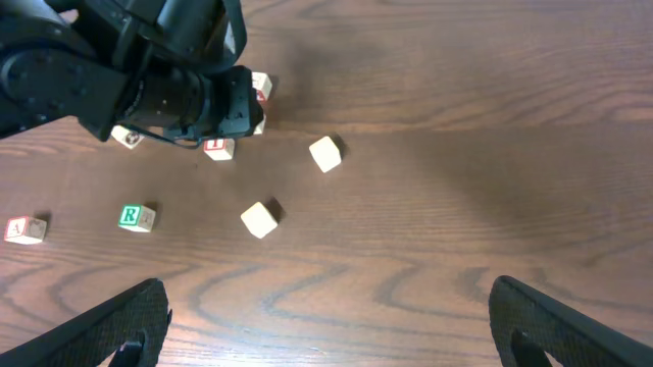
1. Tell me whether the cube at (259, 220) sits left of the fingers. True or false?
true
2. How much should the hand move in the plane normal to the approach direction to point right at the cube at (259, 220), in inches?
left: 3.2 in, down: 5.6 in
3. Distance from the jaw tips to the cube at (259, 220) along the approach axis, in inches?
11.0 in
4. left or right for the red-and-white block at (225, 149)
left
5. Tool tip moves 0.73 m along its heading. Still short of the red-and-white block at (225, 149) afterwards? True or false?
false
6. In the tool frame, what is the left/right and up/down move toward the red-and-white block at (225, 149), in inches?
left: 5.4 in, down: 3.1 in
